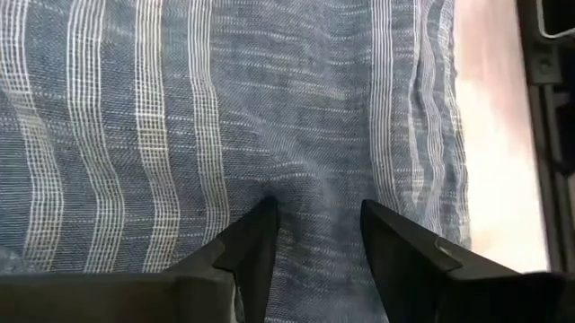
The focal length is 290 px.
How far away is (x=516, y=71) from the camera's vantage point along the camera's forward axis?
143mm

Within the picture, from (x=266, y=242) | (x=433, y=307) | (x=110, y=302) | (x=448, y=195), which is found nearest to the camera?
(x=110, y=302)

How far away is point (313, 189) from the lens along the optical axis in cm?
10.4

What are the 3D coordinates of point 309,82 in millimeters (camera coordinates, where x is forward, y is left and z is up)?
(108, -7, 31)

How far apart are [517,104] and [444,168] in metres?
0.06

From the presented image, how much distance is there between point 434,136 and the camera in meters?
0.12

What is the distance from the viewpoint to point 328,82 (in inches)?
4.39

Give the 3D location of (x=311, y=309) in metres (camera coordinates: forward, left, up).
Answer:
(0.110, -0.008, -0.055)

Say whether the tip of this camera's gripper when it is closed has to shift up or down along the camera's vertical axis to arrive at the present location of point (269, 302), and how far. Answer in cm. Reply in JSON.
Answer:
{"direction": "down", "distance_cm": 3.2}

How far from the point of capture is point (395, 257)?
3.04 inches

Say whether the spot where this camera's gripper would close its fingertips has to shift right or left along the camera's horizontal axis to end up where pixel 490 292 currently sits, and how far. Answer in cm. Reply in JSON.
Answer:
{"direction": "right", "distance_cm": 2.2}

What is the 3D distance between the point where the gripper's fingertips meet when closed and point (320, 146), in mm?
26

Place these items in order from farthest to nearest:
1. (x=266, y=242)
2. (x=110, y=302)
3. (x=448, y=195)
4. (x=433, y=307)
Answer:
(x=448, y=195)
(x=266, y=242)
(x=433, y=307)
(x=110, y=302)

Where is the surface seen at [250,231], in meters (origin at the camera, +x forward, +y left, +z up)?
(0.078, 0.011, -0.018)

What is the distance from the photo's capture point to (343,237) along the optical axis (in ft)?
0.36

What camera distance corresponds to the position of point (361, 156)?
0.366ft

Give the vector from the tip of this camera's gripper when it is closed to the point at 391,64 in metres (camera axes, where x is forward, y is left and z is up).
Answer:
(0.000, -0.028, 0.057)

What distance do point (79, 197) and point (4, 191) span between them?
0.053 ft

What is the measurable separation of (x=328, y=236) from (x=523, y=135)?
11.9 cm

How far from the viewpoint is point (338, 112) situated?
112 millimetres

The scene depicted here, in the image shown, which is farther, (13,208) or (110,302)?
(13,208)

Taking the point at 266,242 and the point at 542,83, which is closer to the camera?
the point at 266,242

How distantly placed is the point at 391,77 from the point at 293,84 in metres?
0.04

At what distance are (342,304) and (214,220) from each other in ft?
0.19

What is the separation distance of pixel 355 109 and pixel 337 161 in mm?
21

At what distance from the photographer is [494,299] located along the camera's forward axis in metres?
0.04

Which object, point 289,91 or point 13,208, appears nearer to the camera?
point 13,208
